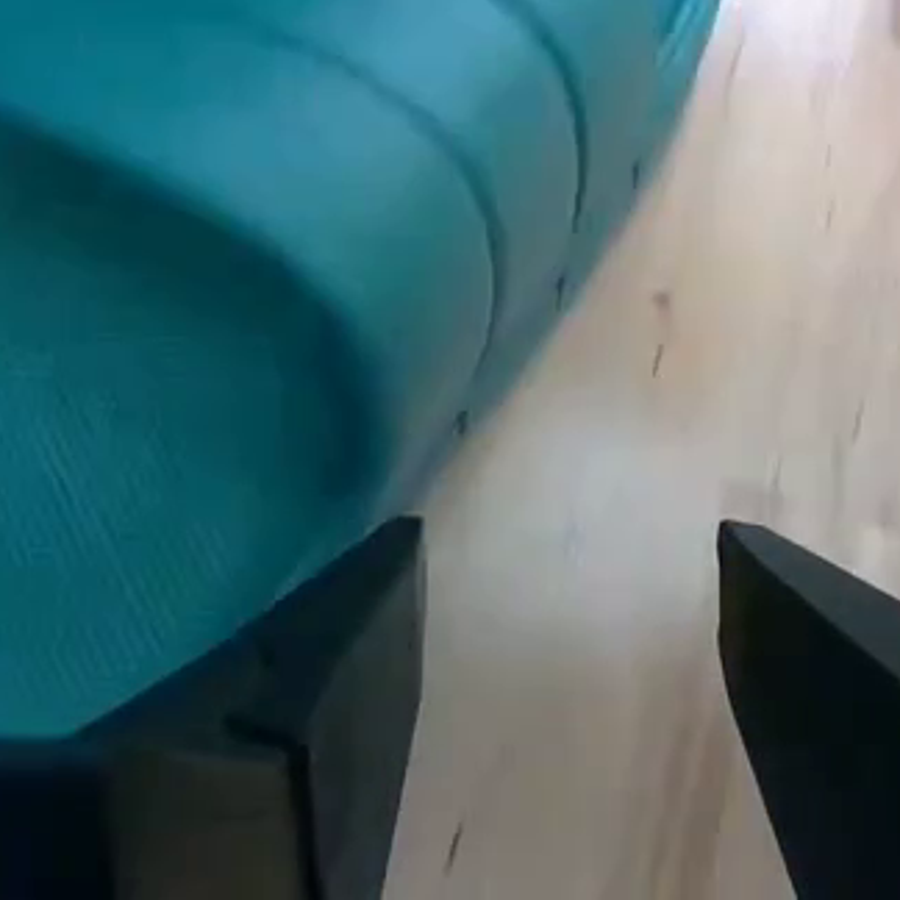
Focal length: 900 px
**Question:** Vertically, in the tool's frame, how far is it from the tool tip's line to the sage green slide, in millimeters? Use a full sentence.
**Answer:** Seen from the wrist camera, the sage green slide sits off the gripper axis vertically, at 49 mm up.

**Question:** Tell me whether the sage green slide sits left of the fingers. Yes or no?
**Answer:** Yes

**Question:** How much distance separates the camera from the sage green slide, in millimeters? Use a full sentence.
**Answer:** The camera sees the sage green slide at a depth of 90 mm.

